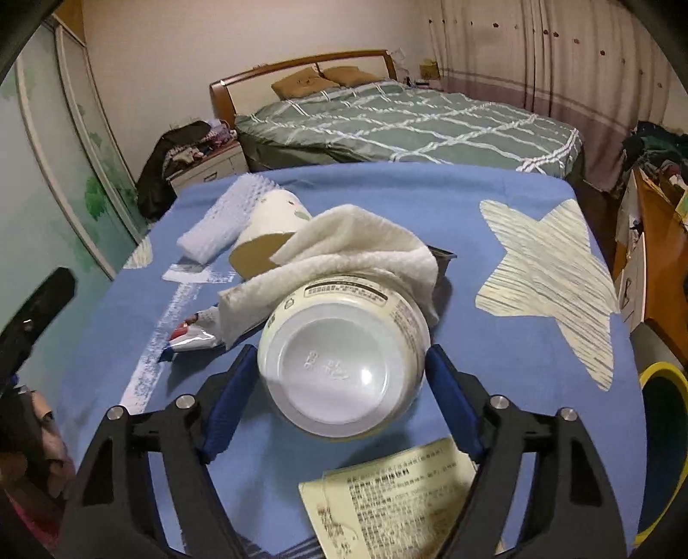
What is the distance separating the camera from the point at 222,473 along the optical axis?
0.413 ft

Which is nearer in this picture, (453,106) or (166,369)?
(166,369)

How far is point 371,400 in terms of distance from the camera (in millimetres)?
92

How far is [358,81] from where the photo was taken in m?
1.857

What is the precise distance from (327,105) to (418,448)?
1.965 m

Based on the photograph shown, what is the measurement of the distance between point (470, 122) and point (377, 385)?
4.718 feet

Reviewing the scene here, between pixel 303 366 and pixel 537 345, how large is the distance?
16.8 cm

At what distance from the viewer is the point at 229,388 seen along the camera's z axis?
8.1cm

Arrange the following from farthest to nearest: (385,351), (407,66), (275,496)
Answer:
(407,66) > (275,496) > (385,351)

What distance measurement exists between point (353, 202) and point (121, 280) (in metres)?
0.349

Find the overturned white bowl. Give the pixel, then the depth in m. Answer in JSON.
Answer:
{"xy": [344, 361], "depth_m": 0.096}

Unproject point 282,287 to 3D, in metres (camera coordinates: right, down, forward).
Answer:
(-0.030, 0.003, 0.132)

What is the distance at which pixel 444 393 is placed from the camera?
0.283ft

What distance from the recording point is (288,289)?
0.434 ft

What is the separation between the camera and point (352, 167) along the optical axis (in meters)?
0.328

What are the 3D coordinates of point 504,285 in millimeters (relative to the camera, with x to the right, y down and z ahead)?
(136, 4, 191)

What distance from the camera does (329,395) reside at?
95mm
